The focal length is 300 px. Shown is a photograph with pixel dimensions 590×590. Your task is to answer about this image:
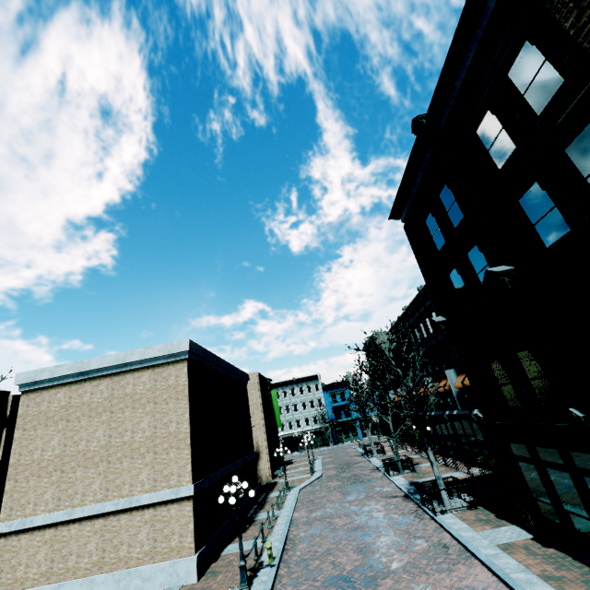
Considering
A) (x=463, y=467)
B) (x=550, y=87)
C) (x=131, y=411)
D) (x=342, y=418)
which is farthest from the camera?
(x=342, y=418)

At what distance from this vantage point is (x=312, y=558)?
1264cm

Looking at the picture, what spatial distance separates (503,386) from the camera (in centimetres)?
1128

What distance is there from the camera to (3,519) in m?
13.8

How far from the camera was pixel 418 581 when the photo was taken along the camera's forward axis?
31.5 feet

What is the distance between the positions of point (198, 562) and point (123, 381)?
9127 mm

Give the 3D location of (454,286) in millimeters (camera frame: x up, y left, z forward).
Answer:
(389, -7104, 13102)

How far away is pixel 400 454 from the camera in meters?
32.6

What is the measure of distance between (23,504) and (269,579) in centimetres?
1222

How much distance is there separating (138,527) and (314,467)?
83.1 feet

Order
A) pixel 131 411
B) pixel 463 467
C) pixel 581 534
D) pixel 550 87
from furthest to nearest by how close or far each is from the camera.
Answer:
pixel 463 467, pixel 131 411, pixel 581 534, pixel 550 87

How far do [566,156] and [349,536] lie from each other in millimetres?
16930

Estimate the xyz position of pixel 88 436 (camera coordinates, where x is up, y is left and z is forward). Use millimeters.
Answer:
(-7147, 10452, 14898)

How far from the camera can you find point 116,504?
44.5ft

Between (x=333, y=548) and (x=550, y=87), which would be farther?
(x=333, y=548)

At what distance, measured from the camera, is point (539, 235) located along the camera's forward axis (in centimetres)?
835

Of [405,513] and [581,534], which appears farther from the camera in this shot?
[405,513]

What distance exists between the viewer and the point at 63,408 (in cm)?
1552

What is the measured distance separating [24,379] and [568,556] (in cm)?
2442

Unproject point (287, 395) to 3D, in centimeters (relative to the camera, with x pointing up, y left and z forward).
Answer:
(-2061, 160, 6022)

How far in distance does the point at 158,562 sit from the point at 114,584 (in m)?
1.86

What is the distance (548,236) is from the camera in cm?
807

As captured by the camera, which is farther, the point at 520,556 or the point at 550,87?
the point at 520,556
